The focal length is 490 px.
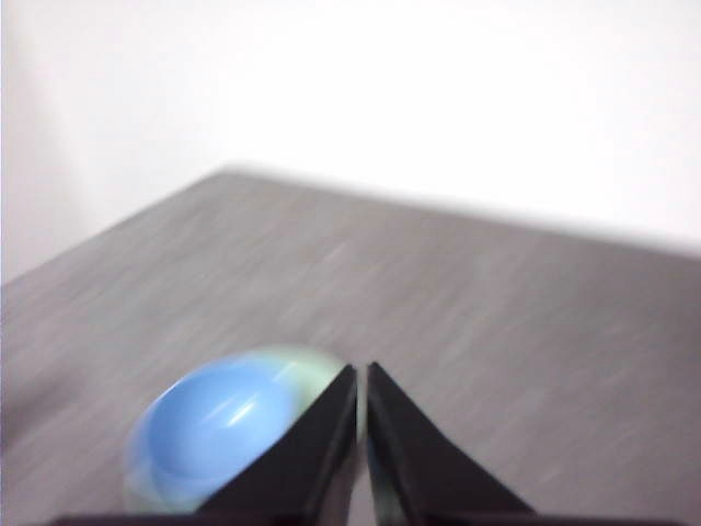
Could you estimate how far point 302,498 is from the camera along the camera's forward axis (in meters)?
0.07

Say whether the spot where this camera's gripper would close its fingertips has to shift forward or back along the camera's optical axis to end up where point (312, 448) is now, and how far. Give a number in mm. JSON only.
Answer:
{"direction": "back", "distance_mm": 41}

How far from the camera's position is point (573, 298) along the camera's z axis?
60.3 centimetres

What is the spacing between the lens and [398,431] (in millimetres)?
88

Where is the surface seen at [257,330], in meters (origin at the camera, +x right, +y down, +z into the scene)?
(-0.125, 0.085, 0.610)

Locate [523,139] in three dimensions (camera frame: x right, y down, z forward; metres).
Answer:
(0.238, -0.177, 0.721)

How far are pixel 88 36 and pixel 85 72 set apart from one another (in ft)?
0.28

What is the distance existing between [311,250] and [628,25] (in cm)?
49.7

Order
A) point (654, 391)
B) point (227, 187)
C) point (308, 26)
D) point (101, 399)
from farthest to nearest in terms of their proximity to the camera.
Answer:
point (227, 187) > point (308, 26) > point (101, 399) > point (654, 391)

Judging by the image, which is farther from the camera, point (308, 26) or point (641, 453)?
point (308, 26)

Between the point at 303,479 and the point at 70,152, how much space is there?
130.7cm

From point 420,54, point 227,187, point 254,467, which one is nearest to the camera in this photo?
point 254,467

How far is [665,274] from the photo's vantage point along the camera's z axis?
0.62 m

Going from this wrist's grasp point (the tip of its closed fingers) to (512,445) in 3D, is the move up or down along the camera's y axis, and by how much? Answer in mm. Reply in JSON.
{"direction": "down", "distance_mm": 136}

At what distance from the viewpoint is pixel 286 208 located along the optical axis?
0.87m

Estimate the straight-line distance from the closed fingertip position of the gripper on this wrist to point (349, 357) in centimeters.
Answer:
43.9

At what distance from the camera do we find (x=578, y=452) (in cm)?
43.5

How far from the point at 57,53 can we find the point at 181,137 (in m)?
0.36

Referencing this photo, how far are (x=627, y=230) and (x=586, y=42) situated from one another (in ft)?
0.88

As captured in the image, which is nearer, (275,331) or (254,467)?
(254,467)

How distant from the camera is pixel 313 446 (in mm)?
83

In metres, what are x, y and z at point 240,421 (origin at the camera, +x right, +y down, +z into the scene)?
(-0.113, 0.152, 0.471)

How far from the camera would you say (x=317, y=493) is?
0.07 m

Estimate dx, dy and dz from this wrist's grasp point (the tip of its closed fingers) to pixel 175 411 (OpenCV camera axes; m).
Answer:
(-0.171, 0.110, 0.337)

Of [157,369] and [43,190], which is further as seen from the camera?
[43,190]

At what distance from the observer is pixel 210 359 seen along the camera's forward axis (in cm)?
57.5

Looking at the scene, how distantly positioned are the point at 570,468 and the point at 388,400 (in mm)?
395
